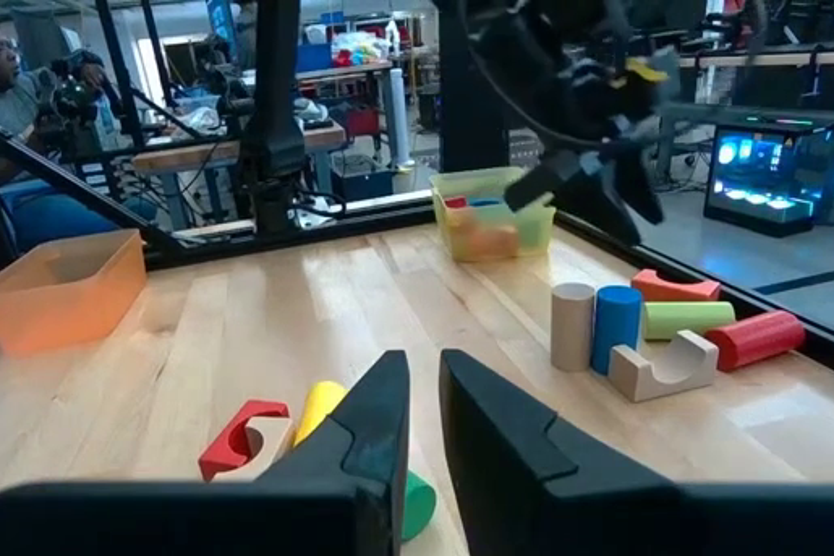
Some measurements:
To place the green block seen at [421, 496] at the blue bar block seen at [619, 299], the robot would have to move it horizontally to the right in the image.
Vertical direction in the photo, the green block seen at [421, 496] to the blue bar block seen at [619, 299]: up.
